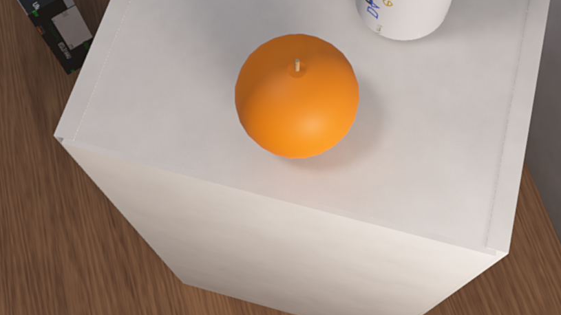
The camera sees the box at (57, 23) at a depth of 91 centimetres.
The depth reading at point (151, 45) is 45 centimetres.
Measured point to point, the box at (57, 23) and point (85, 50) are 9 centimetres apart.
